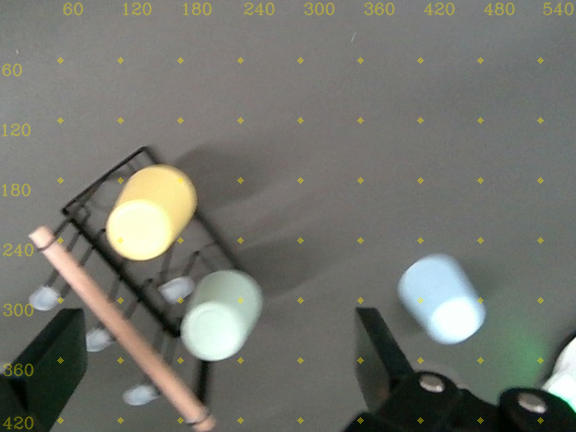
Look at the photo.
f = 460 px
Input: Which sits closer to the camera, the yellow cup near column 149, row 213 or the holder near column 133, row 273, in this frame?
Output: the yellow cup
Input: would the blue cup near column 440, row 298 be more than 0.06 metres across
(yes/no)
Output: yes
